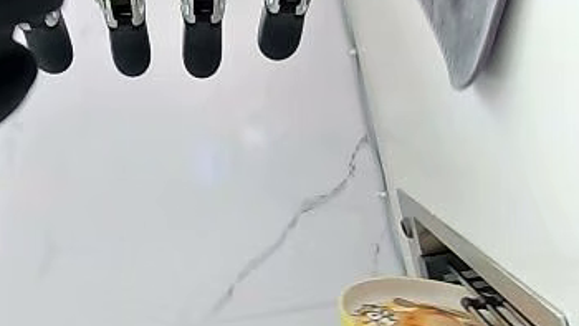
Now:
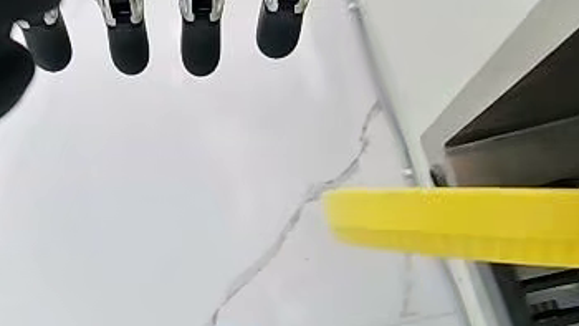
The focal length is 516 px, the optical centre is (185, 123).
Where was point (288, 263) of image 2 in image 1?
[286, 255]
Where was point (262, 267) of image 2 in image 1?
[265, 257]
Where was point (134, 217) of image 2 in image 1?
[161, 215]
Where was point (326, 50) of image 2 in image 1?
[328, 82]
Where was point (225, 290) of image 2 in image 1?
[236, 273]
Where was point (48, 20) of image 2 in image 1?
on the gripper
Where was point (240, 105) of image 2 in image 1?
[252, 125]
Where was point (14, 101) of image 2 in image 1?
on the gripper
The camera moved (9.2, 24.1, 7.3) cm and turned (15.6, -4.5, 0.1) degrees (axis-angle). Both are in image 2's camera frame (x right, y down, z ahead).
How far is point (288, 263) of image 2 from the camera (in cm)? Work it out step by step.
In image 1: (286, 255)
Lens distortion: small
Without the rotation = (286, 255) rotated by (-15.6, 4.5, -0.1) degrees = (344, 425)
Parallax in y = 425 - 263 = 162 px
Pixels from centre = 425 - 123 = 302 px
Depth = (focal length · move down - pixels from centre · move ahead) / parallax = (516 · 24.1 - 302 · 7.3) / 162 = (12435.6 - 2204.6) / 162 = 10231 / 162 = 63.2 cm
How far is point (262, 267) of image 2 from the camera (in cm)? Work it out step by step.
In image 1: (265, 257)
Lens distortion: small
Without the rotation = (265, 257) rotated by (-15.6, 4.5, -0.1) degrees = (320, 427)
Parallax in y = 427 - 267 = 160 px
Pixels from centre = 427 - 123 = 304 px
Depth = (focal length · move down - pixels from centre · move ahead) / parallax = (516 · 24.1 - 304 · 7.3) / 160 = (12435.6 - 2219.2) / 160 = 10216.4 / 160 = 63.9 cm
